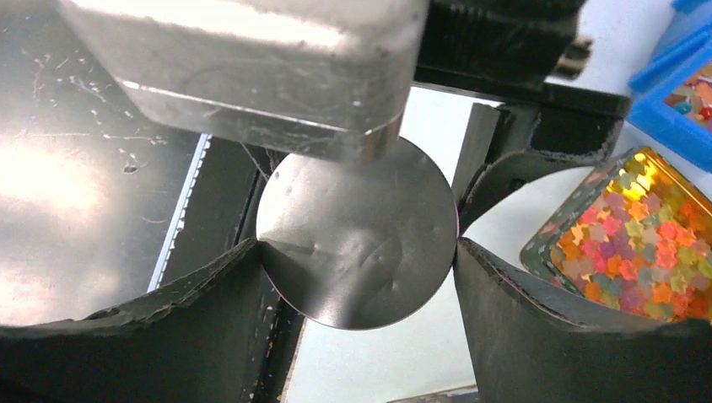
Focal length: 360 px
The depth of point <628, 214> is 399 millimetres.
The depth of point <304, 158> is 149 millimetres.
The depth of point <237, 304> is 115 millimetres.
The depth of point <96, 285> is 356 millimetres.
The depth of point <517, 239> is 396 millimetres.
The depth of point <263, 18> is 35 millimetres.
